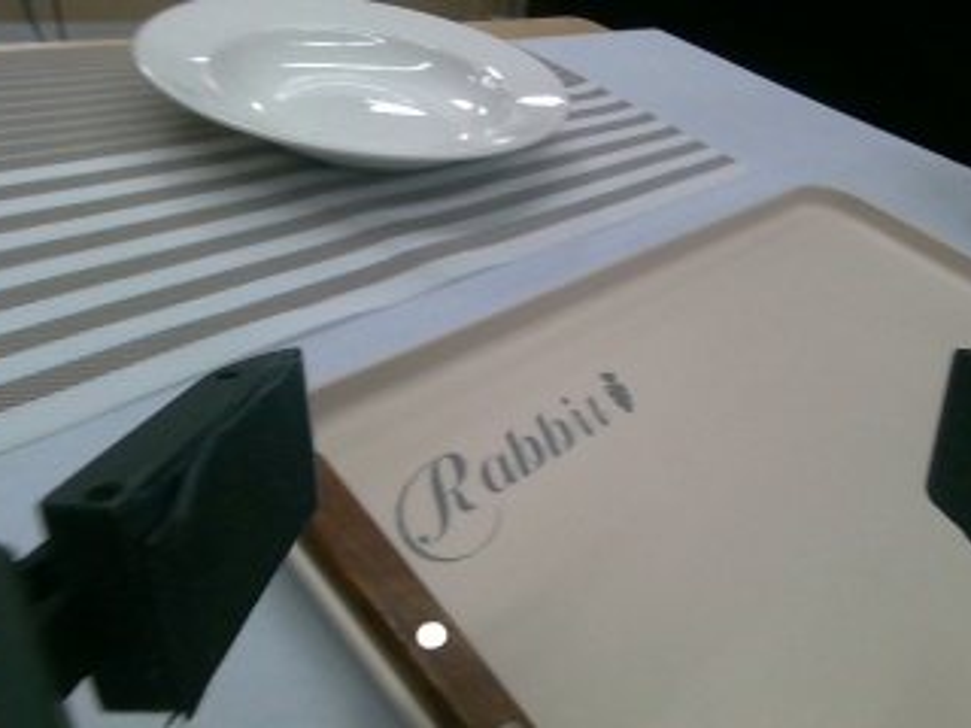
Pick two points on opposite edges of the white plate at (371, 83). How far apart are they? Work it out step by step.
Real span ≈ 20.1 cm
Edge pixels: (136, 51), (562, 112)
Apparent span = √((562 - 136)² + (112 - 51)²) = 430 px
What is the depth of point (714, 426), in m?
0.239
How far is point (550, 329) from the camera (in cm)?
25.8
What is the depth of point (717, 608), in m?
0.184
